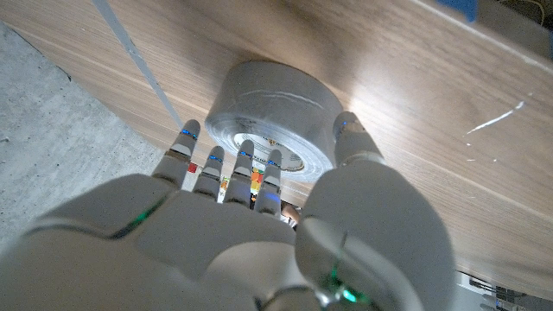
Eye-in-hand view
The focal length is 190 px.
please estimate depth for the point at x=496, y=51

approx. 9.9 cm

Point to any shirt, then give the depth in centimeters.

I'd need a view that shows the shirt, and this one doesn't.

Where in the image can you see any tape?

x=272, y=107

